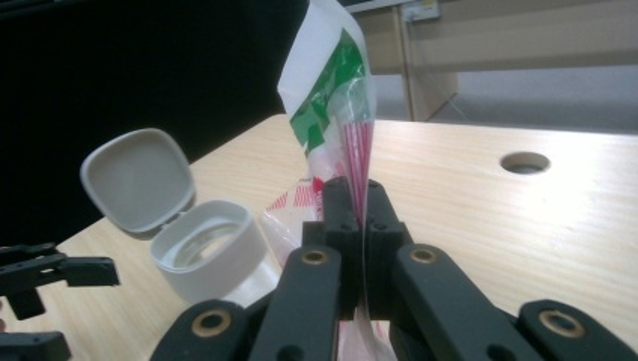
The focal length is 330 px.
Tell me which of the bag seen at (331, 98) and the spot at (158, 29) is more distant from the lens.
spot at (158, 29)

